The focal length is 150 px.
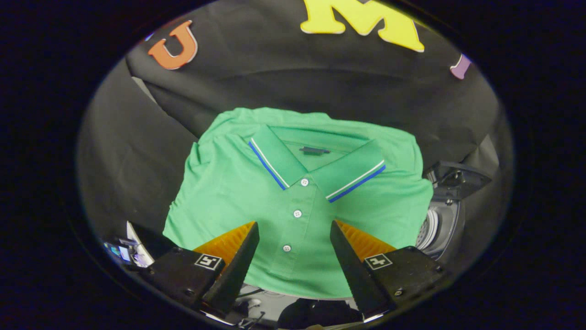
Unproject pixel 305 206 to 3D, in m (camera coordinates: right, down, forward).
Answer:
(0.011, 0.052, 0.186)

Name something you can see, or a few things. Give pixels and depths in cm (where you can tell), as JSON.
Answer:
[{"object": "folded green polo shirt", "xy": [293, 197], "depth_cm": 19.2}, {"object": "washing machine", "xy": [442, 220]}]

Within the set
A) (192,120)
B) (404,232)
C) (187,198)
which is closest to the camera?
(404,232)

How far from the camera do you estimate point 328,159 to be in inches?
8.09

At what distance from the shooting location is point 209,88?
19.39 inches

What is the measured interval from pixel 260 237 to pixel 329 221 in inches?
3.62

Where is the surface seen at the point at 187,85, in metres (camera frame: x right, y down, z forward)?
(-0.509, -0.458, 0.441)

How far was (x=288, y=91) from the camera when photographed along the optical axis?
1.716 feet

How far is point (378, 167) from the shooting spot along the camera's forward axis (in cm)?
17.9

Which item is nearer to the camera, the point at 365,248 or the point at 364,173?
the point at 365,248

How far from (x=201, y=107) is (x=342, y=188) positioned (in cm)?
82.5

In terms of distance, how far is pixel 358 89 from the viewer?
1.490 feet

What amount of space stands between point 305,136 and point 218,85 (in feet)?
1.862

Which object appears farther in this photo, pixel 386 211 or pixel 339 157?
pixel 339 157

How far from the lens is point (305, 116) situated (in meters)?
0.263

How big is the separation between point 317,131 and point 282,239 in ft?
0.630

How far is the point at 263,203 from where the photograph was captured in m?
0.194

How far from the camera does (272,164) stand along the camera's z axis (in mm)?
206
